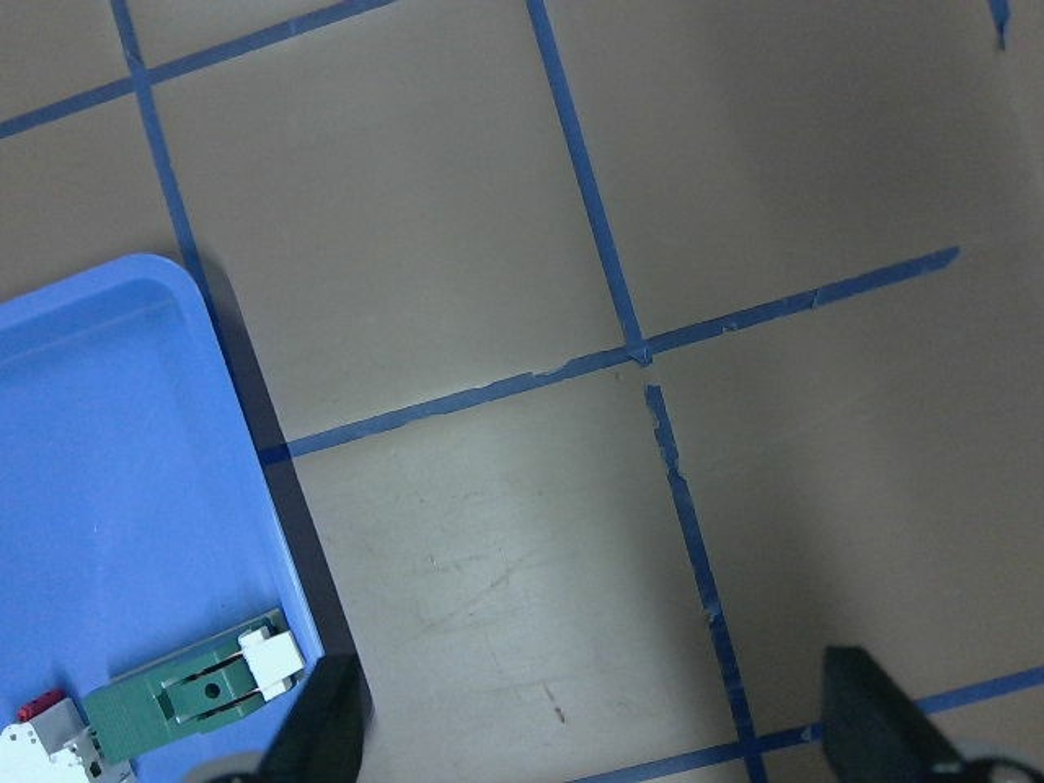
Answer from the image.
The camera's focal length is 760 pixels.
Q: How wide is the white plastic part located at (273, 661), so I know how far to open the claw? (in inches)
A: 1.1
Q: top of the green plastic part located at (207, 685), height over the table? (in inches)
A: 2.0
